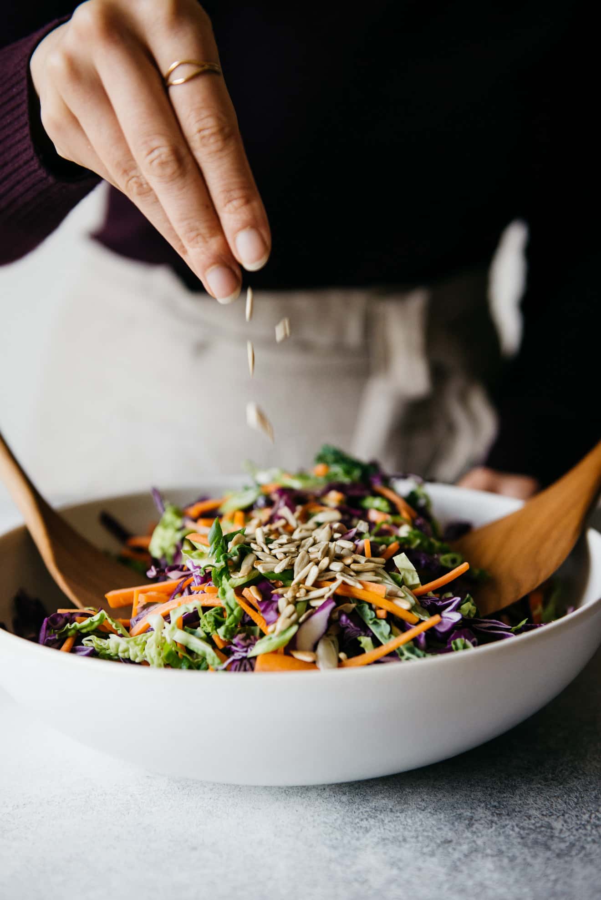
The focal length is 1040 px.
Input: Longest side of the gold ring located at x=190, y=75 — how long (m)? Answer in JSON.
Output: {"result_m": 0.020}
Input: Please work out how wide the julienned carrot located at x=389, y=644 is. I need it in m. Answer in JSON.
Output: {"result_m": 0.004}
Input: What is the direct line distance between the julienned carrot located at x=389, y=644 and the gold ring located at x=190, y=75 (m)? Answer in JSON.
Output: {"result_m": 0.218}
